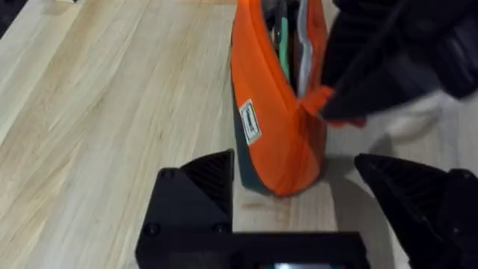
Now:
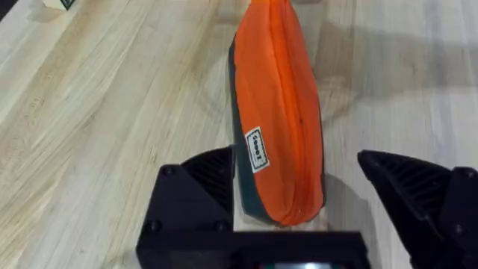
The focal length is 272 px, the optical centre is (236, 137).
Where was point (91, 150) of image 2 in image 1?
[102, 129]
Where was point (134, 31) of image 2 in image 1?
[138, 17]
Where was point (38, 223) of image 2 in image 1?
[57, 196]
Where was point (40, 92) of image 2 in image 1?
[54, 79]
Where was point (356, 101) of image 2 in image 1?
hidden
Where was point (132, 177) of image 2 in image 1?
[140, 152]
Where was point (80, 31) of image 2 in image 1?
[87, 20]
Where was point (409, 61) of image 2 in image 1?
hidden
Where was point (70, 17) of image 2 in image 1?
[78, 8]
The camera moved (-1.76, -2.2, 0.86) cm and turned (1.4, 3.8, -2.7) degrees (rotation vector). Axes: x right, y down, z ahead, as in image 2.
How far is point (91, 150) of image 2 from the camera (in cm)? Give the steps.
Match in image 1: (102, 129)
Lens distortion: small
Without the rotation = (102, 129) rotated by (-1.4, -3.8, 2.7) degrees = (79, 129)
Parallax in y = 129 - 150 = -21 px
Pixels from centre = 129 - 137 = -8 px
Depth = (focal length · move down - pixels from centre · move ahead) / parallax = (272 · (-2.2) - (-8) · 0.86) / (-21) = (-598.4 - (-6.88)) / (-21) = -591.52 / (-21) = 28.2 cm
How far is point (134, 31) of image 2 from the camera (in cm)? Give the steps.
Match in image 1: (138, 17)
Lens distortion: small
Without the rotation = (138, 17) rotated by (-1.4, -3.8, 2.7) degrees = (124, 17)
Parallax in y = 17 - 31 = -14 px
Pixels from centre = 17 - 137 = -120 px
Depth = (focal length · move down - pixels from centre · move ahead) / parallax = (272 · (-2.2) - (-120) · 0.86) / (-14) = (-598.4 - (-103.2)) / (-14) = -495.2 / (-14) = 35.4 cm
